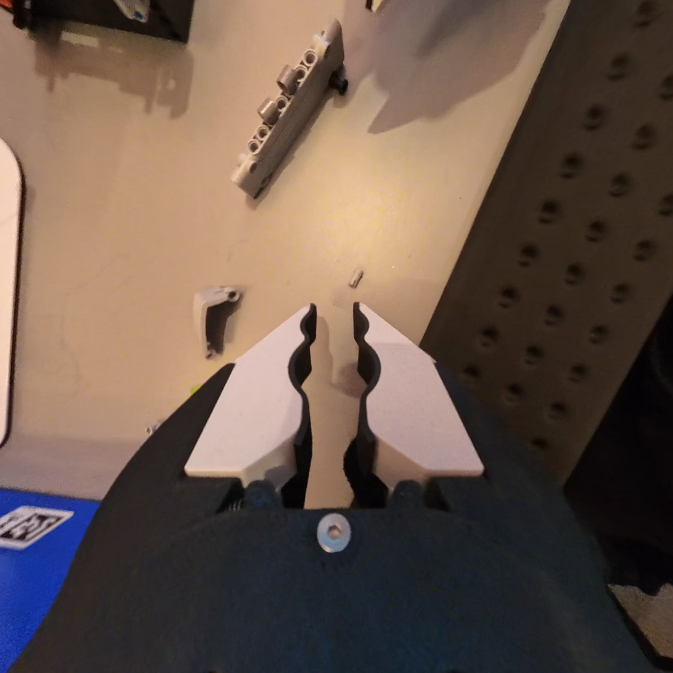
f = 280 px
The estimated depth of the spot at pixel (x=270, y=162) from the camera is 157 mm.
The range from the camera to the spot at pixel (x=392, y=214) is 163 mm.
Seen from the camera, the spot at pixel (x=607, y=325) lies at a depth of 138 mm.
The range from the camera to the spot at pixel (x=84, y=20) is 165 mm.
